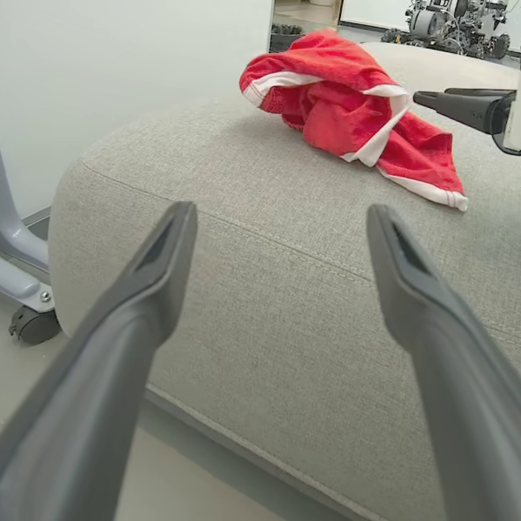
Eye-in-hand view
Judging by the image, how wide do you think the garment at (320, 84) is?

7.9 cm

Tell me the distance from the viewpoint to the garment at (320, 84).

39.0 cm

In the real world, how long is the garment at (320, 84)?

20.2 cm

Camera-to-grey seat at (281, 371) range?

35.3 cm

